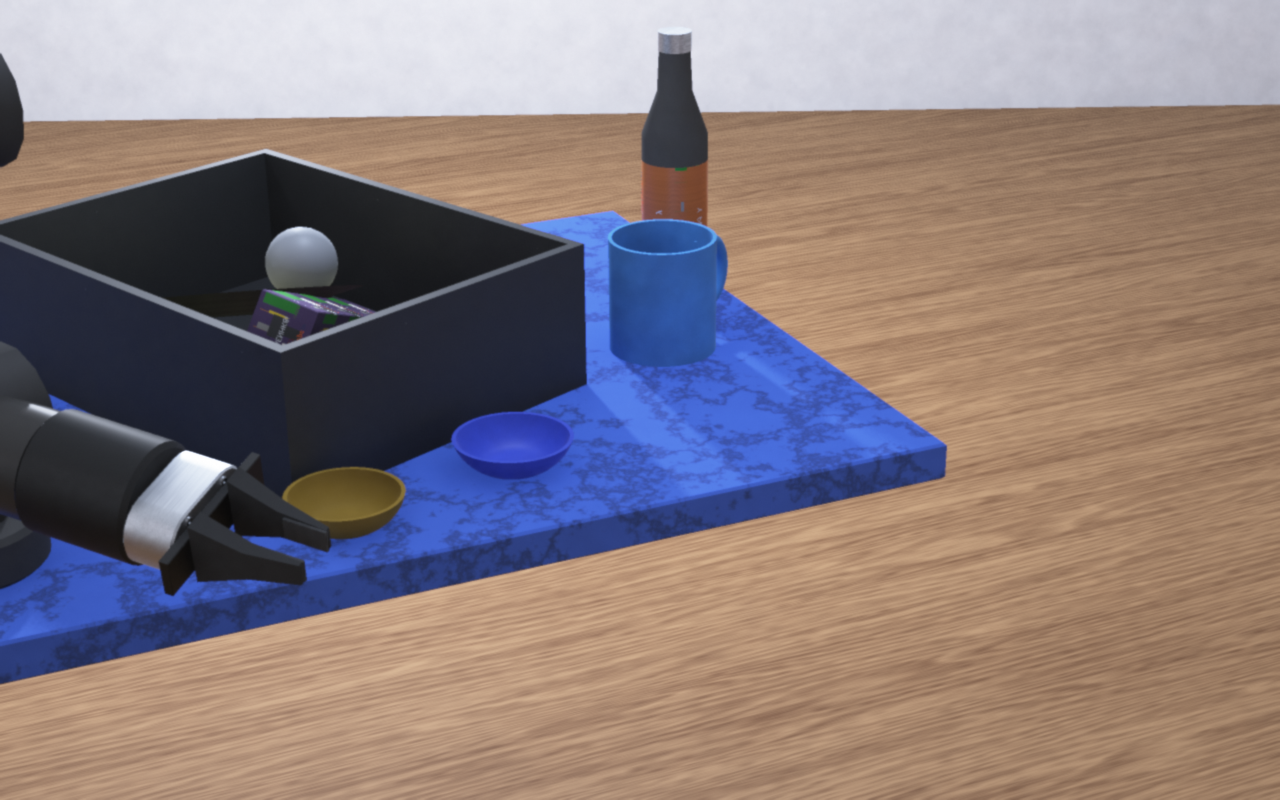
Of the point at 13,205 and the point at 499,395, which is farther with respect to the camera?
the point at 13,205

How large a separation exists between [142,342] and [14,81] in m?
0.318

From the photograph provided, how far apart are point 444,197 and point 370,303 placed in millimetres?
2352

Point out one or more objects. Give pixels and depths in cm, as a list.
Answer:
- bowl [348,499]: 139.7 cm
- ball [301,259]: 154.5 cm

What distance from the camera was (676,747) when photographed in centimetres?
222.1

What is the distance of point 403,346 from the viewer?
143.7cm

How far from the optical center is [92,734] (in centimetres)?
225.4

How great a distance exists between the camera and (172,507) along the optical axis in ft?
3.421

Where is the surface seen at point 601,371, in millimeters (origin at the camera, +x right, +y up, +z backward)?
(-32, 23, -1626)

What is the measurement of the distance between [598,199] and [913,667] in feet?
6.161

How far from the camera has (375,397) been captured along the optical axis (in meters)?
1.429

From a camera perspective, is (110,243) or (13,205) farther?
(13,205)

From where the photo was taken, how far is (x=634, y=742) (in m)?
2.231

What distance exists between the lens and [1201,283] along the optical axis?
11.736 ft

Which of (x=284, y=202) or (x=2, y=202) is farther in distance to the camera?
(x=2, y=202)

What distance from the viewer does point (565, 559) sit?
4.551 feet

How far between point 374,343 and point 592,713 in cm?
97.0

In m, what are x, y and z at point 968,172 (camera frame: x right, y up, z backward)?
(0.698, 0.483, -4.207)
